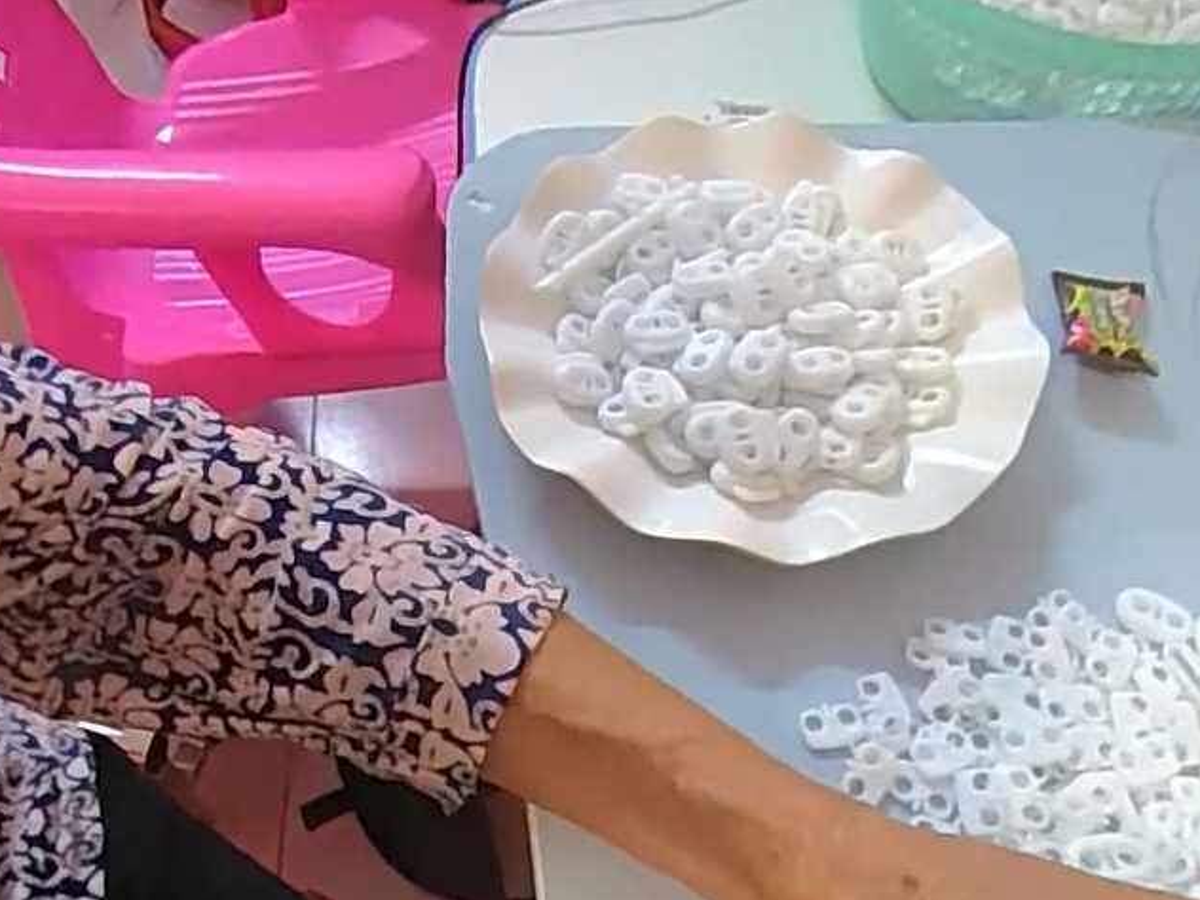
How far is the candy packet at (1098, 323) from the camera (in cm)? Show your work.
Edges: (1053, 272), (1157, 374)
Real size ≈ 5.2 cm
Size in the image = √((1157 − 1053)² + (374 − 272)²) = 146 px
Focal length ≈ 1070 px
Depth = focal length × real size ÷ size in the image = 1070 × 5.2 ÷ 146 = 38.1 cm
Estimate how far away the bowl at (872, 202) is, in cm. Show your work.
Edges: (480, 339), (1046, 339)
Real size ≈ 19.6 cm
Size in the image = 1046 − 480 = 566 px
Depth = focal length × real size ÷ size in the image = 1070 × 19.6 ÷ 566 = 37.1 cm
